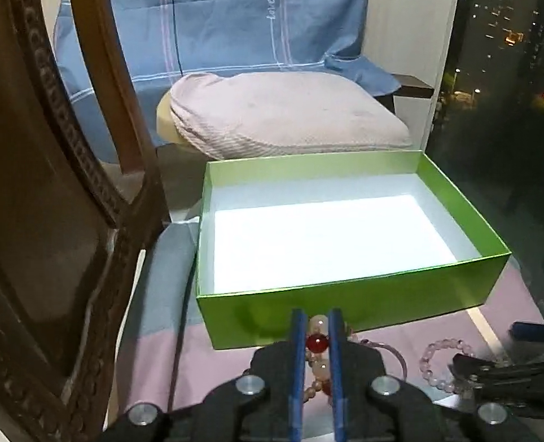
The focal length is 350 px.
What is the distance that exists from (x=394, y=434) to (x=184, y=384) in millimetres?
234

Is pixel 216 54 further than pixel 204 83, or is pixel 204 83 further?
pixel 216 54

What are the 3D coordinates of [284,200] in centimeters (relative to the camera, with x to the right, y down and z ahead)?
(1.6, -2.5, 43.4)

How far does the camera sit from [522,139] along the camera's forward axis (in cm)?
79.5

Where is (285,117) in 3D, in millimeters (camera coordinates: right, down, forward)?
(18, -148, 484)

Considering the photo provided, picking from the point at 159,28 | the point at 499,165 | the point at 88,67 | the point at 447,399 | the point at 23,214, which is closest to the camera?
the point at 23,214

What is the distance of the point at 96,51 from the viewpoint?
0.832 ft

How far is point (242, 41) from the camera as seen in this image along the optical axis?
919 mm

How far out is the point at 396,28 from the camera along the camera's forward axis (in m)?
0.978

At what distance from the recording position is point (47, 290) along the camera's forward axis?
0.160 metres

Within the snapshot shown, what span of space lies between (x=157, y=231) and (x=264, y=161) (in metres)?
0.145

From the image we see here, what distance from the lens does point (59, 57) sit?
73.5 cm

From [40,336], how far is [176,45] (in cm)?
92.4

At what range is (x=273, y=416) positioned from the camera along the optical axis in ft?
0.218

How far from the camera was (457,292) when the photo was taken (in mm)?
276

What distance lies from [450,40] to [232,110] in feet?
3.233

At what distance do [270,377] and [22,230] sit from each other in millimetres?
153

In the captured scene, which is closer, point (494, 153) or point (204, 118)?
point (204, 118)

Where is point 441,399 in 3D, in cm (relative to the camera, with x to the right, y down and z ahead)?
(13.4, 14.6, 23.0)

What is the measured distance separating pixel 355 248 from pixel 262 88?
367mm

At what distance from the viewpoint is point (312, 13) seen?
901mm

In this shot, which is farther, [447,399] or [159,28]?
[159,28]

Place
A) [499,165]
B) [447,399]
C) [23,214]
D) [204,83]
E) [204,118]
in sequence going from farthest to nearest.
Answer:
[499,165]
[204,83]
[204,118]
[447,399]
[23,214]
